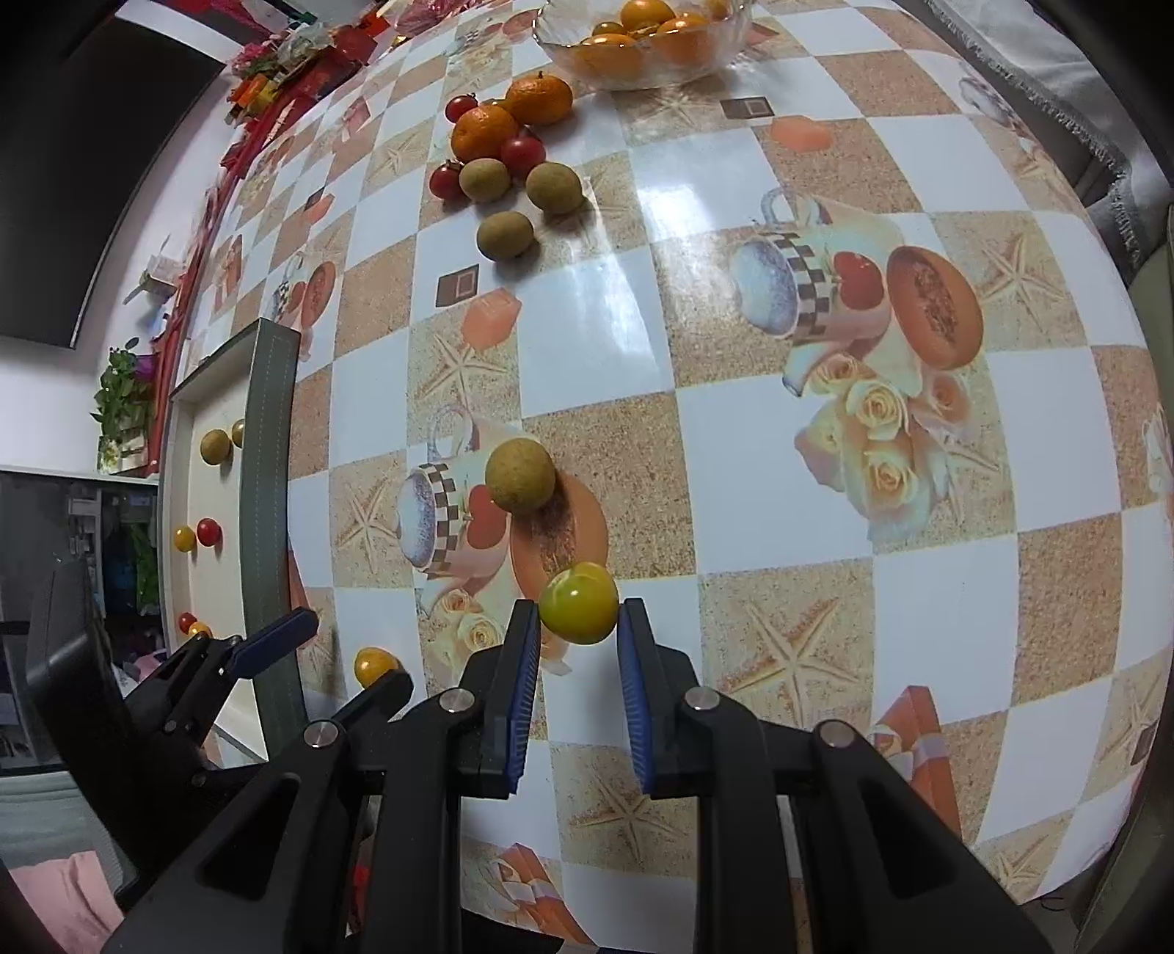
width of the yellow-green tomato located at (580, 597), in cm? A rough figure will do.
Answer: ~2 cm
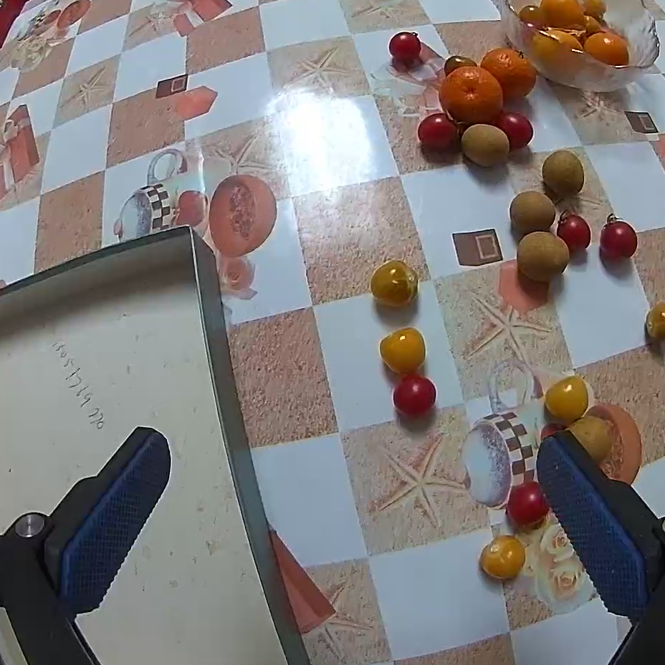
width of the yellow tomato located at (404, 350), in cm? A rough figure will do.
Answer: ~2 cm
